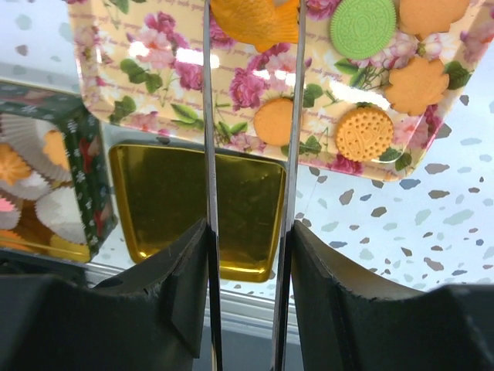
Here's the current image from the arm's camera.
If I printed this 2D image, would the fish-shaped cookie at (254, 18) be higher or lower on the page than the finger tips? higher
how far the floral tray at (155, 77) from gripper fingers about 6.8 inches
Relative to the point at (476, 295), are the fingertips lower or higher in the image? higher
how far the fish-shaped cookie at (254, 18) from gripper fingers about 4.7 inches
